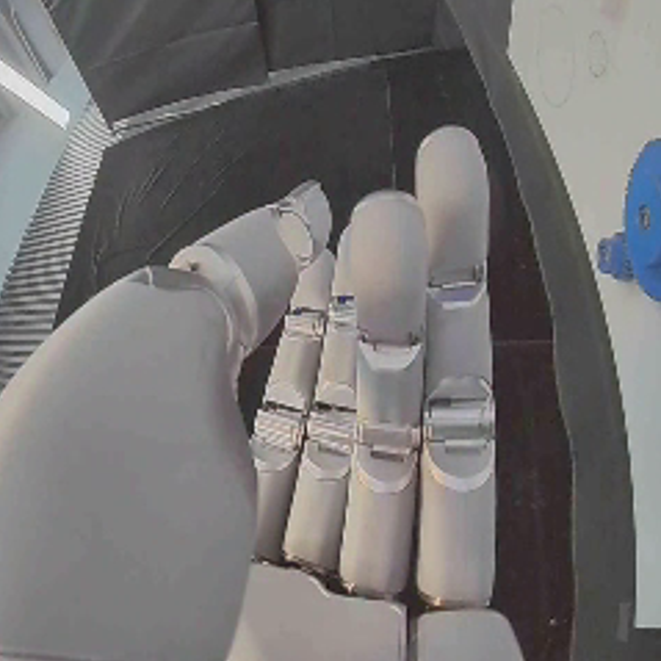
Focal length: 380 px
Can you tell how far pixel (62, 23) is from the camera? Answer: about 0.890 meters
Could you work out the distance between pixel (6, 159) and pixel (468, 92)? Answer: about 2.283 meters
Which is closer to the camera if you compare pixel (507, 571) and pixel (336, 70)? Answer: pixel (507, 571)
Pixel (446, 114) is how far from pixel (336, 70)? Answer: about 0.413 meters
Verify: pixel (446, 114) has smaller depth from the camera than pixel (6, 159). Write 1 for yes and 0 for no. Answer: 1
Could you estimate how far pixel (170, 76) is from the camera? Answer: about 1.163 meters
